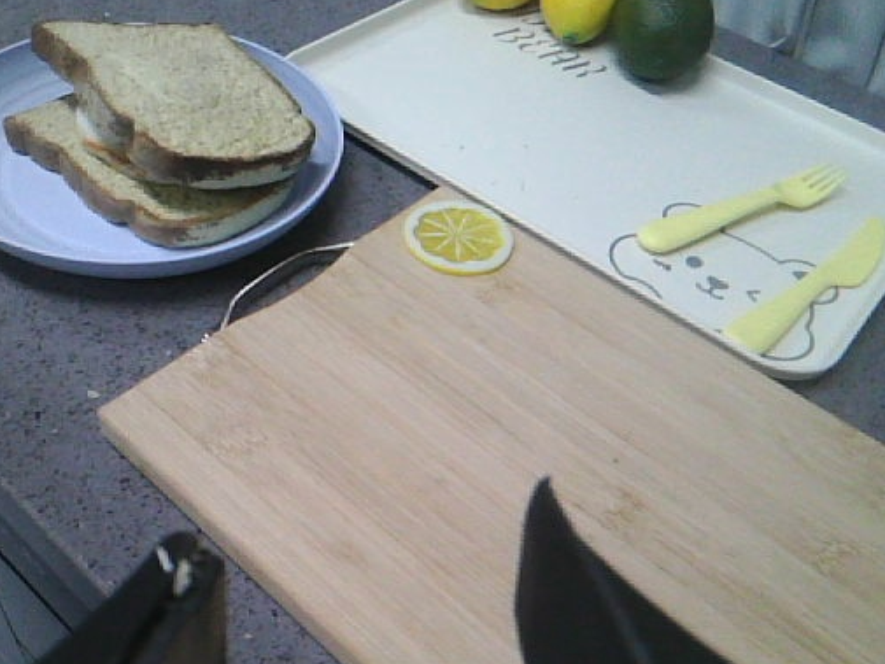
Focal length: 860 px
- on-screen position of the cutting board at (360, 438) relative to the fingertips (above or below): Above.
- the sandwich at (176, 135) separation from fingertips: 35 cm.
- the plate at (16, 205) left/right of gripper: Left.
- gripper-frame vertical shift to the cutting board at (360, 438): 9 cm down.
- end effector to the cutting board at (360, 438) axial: 23 cm.
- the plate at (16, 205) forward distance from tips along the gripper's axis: 36 cm.
